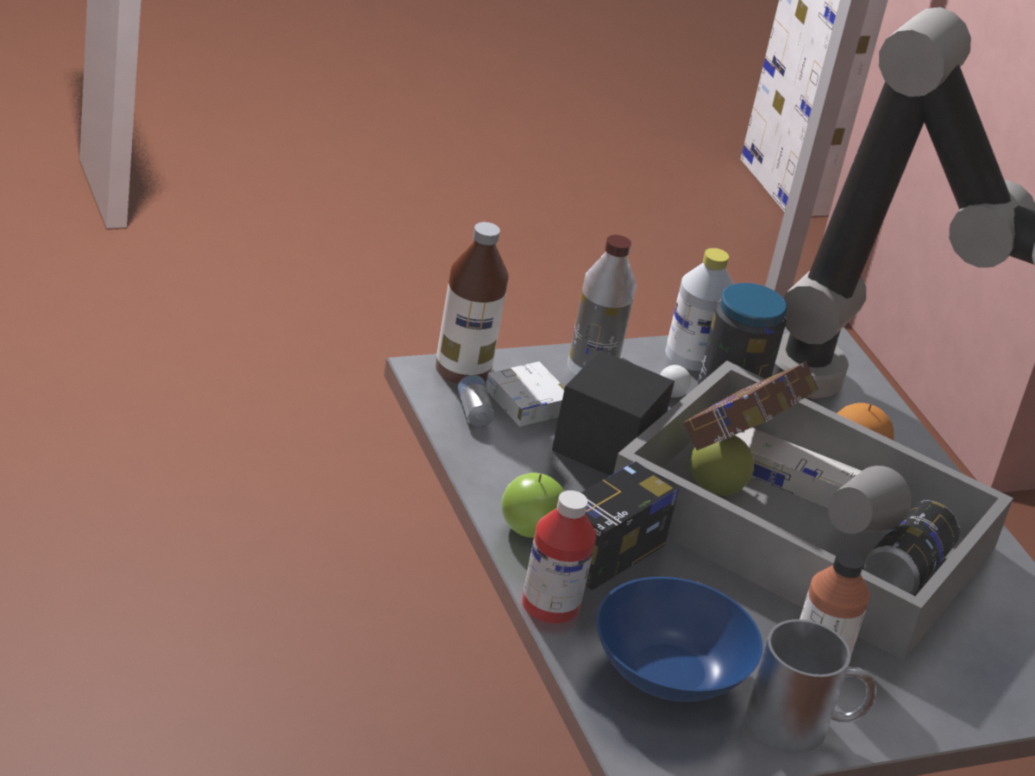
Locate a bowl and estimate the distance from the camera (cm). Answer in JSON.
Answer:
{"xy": [678, 638], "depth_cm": 232.8}

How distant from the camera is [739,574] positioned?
2441 millimetres

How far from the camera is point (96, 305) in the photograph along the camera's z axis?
12.806 ft

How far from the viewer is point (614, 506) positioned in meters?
2.373

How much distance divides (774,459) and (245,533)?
115.8 centimetres

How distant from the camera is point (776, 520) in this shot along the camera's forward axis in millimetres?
2530

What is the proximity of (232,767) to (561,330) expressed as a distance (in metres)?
1.304

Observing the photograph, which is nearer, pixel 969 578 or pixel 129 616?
pixel 969 578

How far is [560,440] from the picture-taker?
2.564 m

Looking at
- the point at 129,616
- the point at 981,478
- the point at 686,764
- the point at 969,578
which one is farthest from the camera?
the point at 981,478

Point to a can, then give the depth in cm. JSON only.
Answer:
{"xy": [914, 547], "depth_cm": 242.1}

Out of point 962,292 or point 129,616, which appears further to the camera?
point 962,292

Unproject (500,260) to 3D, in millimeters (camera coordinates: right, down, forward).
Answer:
(-20, -150, 2594)

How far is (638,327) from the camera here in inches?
162.35

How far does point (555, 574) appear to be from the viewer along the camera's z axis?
228.8cm

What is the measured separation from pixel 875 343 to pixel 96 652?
1684mm

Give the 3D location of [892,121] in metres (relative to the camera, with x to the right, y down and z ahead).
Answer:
(0.433, -0.309, 2.537)

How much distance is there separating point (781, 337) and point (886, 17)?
153.5 cm

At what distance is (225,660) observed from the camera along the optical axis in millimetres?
3211
